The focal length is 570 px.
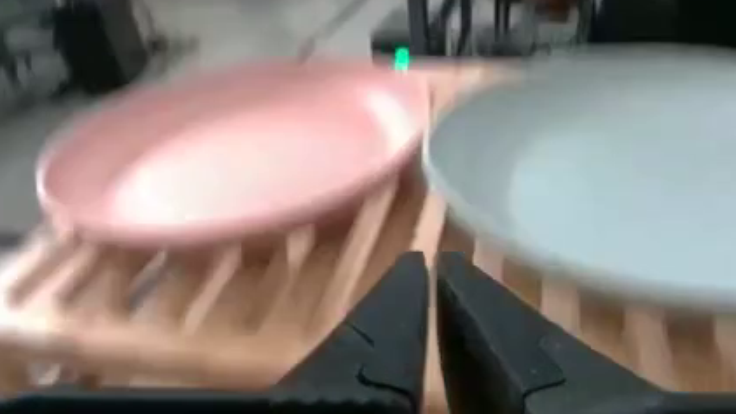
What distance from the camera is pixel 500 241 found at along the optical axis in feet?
0.628

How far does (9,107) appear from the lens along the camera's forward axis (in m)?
3.196

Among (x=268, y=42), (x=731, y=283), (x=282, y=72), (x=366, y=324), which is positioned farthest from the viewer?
(x=268, y=42)

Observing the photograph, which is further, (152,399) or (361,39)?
(361,39)

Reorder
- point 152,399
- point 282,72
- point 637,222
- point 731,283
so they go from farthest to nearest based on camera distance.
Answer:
point 282,72
point 637,222
point 731,283
point 152,399

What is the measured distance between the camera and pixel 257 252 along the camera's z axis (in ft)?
0.804

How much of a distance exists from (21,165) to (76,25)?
0.935 m

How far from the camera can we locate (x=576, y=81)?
304 mm

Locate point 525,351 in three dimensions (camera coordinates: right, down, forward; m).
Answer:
(0.018, 0.017, 0.066)

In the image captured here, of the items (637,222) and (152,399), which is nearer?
(152,399)

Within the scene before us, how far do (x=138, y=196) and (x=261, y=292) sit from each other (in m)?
0.091

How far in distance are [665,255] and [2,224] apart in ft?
8.186

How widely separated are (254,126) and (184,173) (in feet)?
0.199

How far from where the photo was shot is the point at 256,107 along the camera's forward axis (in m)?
0.359

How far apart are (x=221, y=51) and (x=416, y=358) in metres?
3.756

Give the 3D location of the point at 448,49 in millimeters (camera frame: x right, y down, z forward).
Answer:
(319, -623, 2202)

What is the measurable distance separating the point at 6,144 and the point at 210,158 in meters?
3.021

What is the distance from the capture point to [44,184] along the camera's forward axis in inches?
10.06

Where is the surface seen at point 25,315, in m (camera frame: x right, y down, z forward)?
(-0.138, 0.044, 0.234)

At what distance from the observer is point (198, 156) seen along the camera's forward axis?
1.015 feet

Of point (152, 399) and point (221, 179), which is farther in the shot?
point (221, 179)

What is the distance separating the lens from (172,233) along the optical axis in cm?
21.8

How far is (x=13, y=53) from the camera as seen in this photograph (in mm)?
3355
